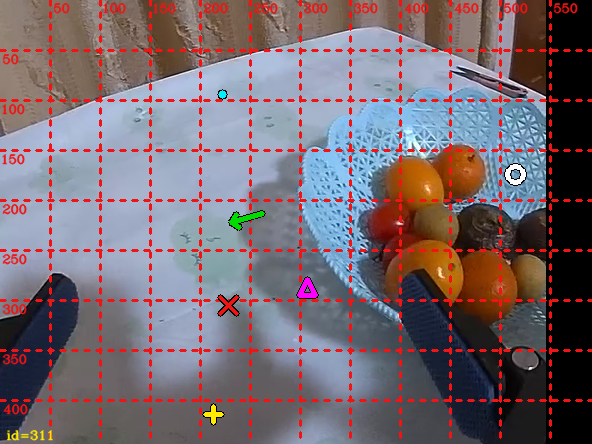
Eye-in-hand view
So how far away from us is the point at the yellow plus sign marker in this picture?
18.1cm.
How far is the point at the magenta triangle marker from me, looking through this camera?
23.4cm.
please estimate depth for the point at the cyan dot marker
42.8cm.
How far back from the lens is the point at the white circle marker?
25.6cm.
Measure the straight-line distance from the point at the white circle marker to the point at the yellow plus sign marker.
25.2cm.
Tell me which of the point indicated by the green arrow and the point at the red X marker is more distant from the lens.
The point indicated by the green arrow.
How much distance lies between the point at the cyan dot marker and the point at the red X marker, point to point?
27.6cm.
